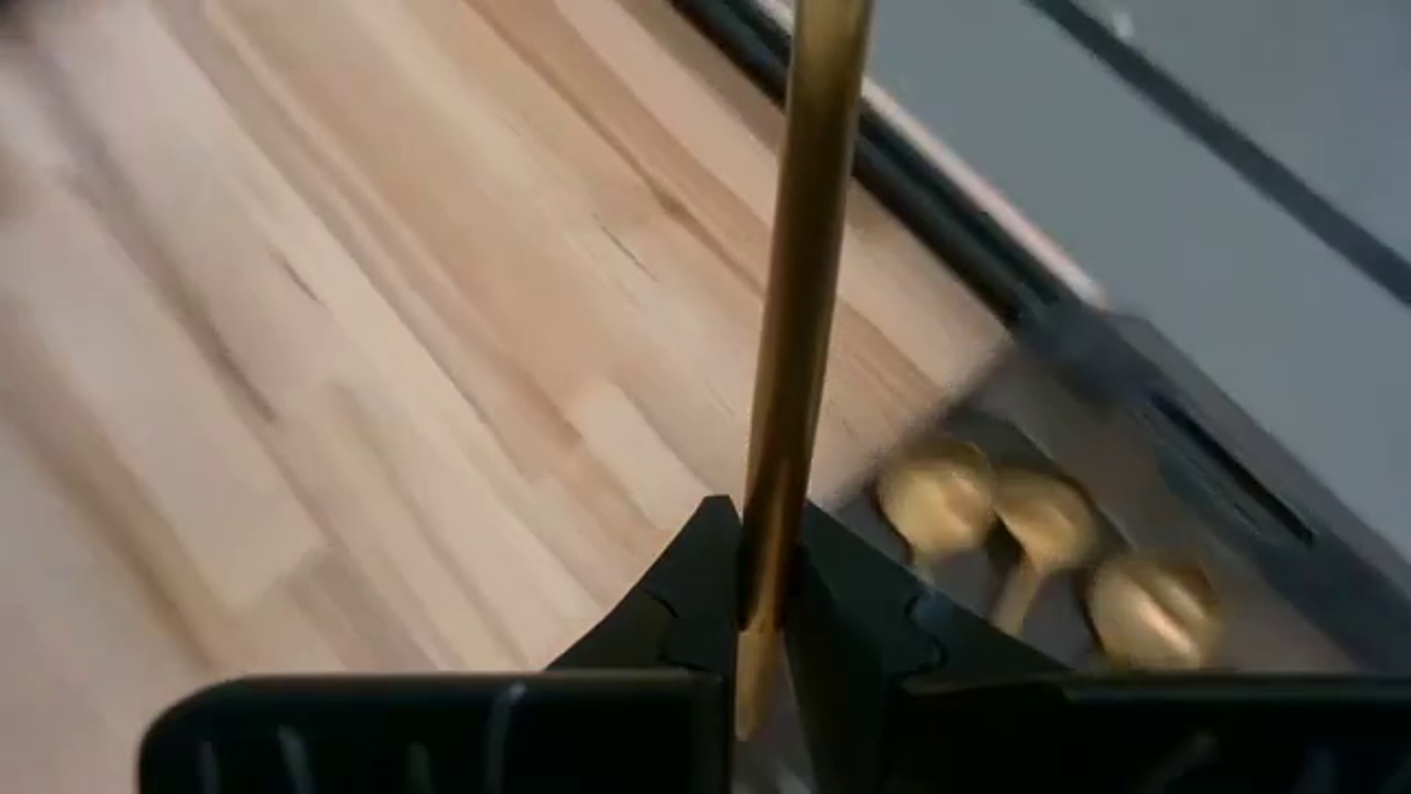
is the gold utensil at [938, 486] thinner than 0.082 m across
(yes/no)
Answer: Yes.
